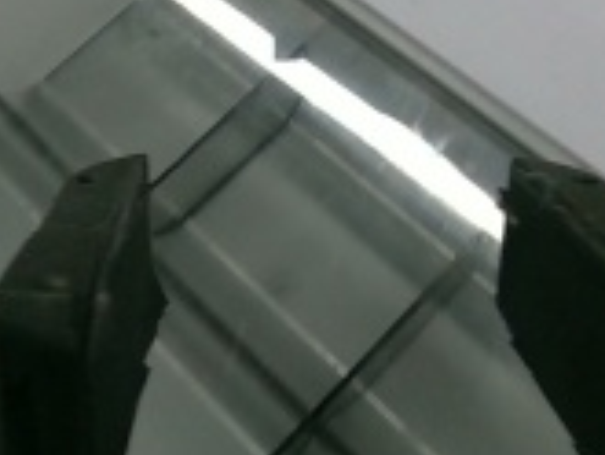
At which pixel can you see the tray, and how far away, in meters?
(221, 210), 0.196 meters

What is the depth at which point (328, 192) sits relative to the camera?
0.20 m

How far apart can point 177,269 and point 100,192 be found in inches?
4.02

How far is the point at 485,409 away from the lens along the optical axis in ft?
0.58

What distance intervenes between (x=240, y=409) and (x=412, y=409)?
38 millimetres

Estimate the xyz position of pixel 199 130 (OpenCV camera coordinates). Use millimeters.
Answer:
(-27, -25, 206)

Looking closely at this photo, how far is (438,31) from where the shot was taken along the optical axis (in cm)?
21.2

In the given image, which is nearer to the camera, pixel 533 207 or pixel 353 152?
pixel 533 207

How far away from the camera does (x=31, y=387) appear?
0.232 ft

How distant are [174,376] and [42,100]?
85mm

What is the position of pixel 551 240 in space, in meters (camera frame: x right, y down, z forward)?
(0.027, 0.001, 0.088)

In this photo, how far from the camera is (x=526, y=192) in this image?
0.09 m

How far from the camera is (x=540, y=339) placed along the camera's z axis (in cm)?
9.1

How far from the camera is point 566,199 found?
3.49 inches

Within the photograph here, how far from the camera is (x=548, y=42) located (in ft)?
0.68

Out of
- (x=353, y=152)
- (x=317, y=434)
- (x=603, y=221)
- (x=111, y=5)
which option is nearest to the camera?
(x=603, y=221)

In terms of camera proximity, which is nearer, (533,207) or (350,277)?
(533,207)

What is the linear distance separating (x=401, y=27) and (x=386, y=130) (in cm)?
3.2
